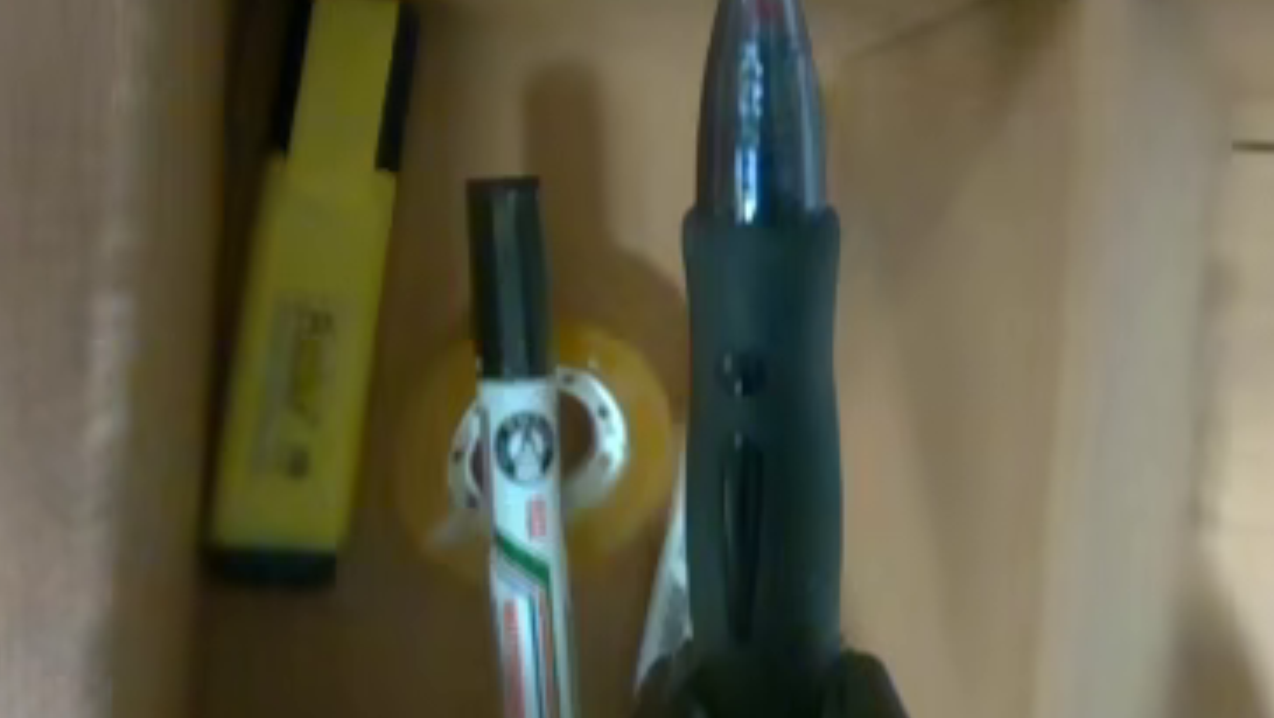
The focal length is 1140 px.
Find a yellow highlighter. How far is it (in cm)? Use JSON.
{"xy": [288, 450], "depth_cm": 21.5}
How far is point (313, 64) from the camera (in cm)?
21.5
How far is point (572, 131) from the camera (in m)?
0.25
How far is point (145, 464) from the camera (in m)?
0.21
